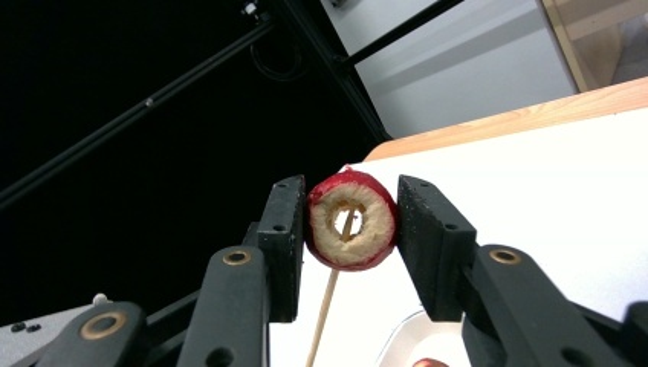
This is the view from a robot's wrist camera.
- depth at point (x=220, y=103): 128.1 centimeters
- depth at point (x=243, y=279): 6.1 centimeters
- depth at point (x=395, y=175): 47.8 centimeters
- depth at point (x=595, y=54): 132.7 centimeters
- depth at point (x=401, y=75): 168.1 centimeters
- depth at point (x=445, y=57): 149.7 centimeters
